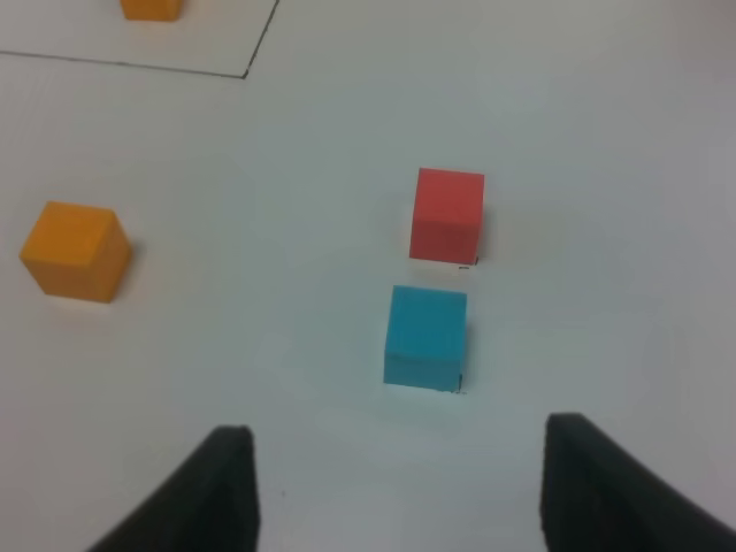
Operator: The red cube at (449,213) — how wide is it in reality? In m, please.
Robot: 0.041 meters
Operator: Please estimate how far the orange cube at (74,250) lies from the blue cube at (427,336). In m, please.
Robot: 0.202 meters
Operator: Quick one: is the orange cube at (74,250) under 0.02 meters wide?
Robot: no
